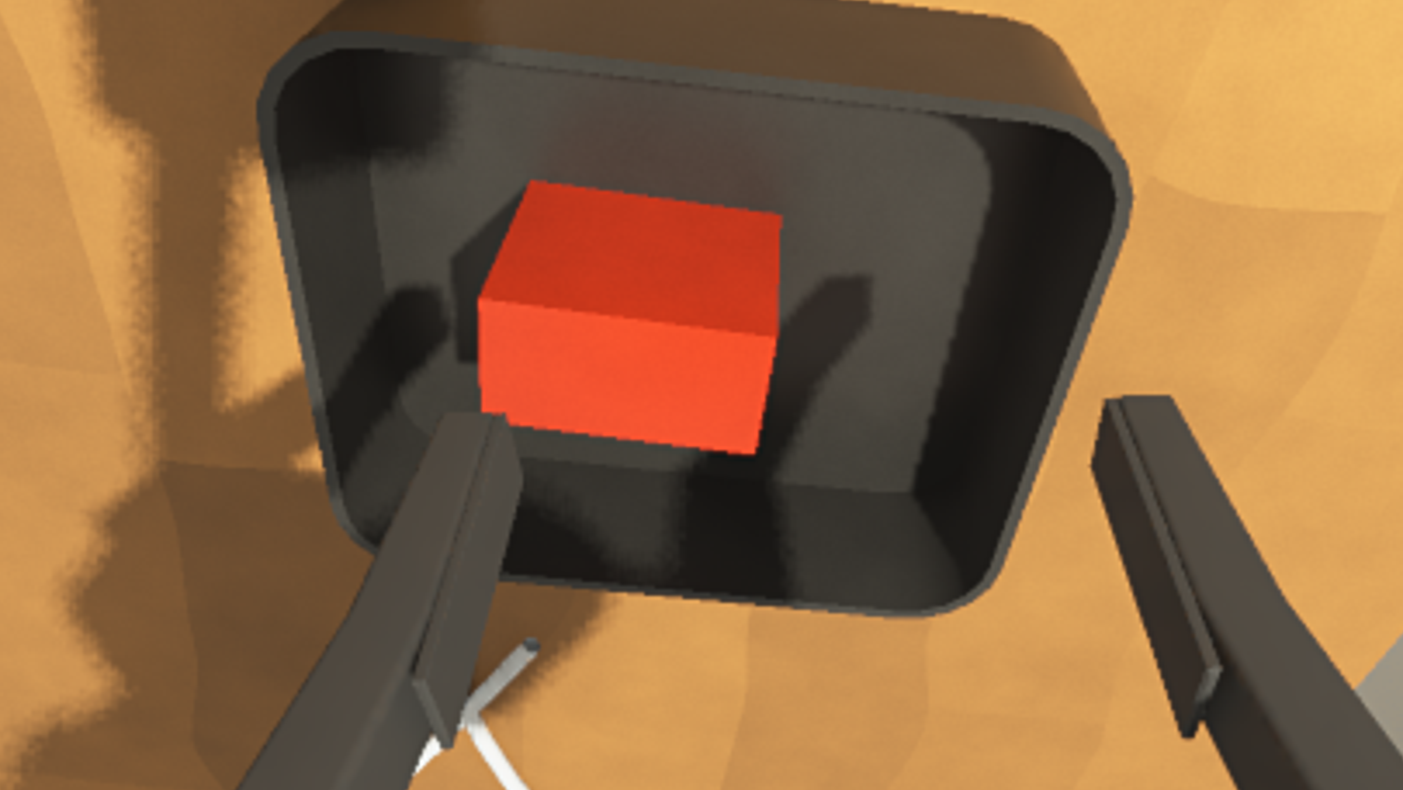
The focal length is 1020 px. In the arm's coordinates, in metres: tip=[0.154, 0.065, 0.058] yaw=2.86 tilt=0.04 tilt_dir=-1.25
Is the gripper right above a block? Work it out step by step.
Block: pixel (632, 317)
Where the gripper would land: (802, 150)
Gap right in the picture ~ -0.027 m
Gap up in the picture ~ -0.009 m
Picture right, in the arm's axes = (cos(yaw), sin(yaw)) = (cos(2.86), sin(2.86)) = (-0.961, 0.278)
Picture up, in the arm's axes = (-sin(yaw), cos(yaw)) = (-0.278, -0.961)
Move = gap right * picture right + gap up * picture up = -0.027 * (-0.961, 0.278) + (-0.009) * (-0.278, -0.961) = (0.028, 0.001) m
New position = tip + move = (0.154, 0.065) + (0.028, 0.001) = (0.182, 0.066) m
Distance to move = sqrt(0.028**2 + 0.001**2) = 0.028 m
Lined up (within 0.02 m)? 0.028 >= 0.02, so no
